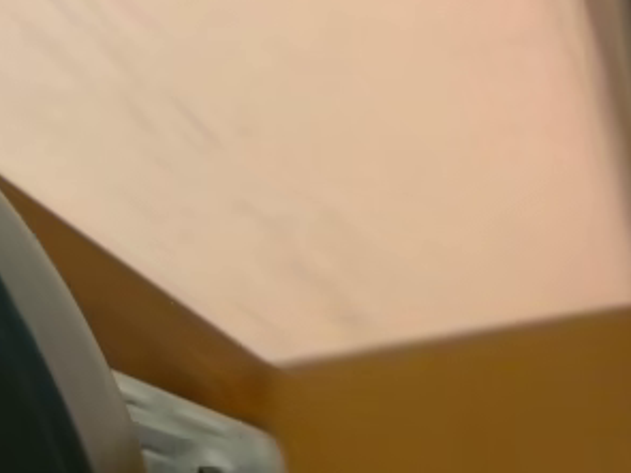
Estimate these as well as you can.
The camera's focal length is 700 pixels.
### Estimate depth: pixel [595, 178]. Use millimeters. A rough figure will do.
499 mm

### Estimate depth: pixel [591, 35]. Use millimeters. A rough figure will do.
399 mm

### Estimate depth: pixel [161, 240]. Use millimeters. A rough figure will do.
551 mm

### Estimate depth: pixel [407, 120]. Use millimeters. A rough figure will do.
442 mm

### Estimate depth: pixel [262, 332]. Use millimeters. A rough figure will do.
701 mm

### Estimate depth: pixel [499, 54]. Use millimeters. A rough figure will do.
402 mm

